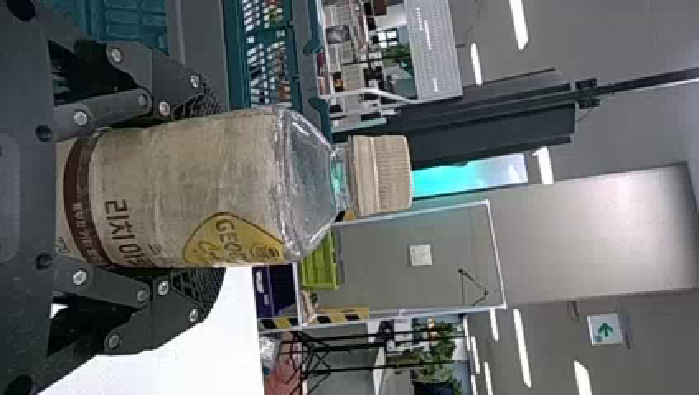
In the depth comparison of pixel x=384, y=306 and pixel x=610, y=377, the closer one is pixel x=384, y=306.
In camera coordinates, pixel x=363, y=249 has a depth of 7 ft.
distance from pixel x=363, y=249 to pixel x=610, y=377 is roughly 7 ft
Taking depth into account, pixel x=427, y=199 and pixel x=503, y=282 are 2 ft apart.
Pixel x=645, y=364 lies at a distance from pixel x=384, y=306 of about 6 ft.
Pixel x=666, y=163 has a depth from the camera of 7 ft.
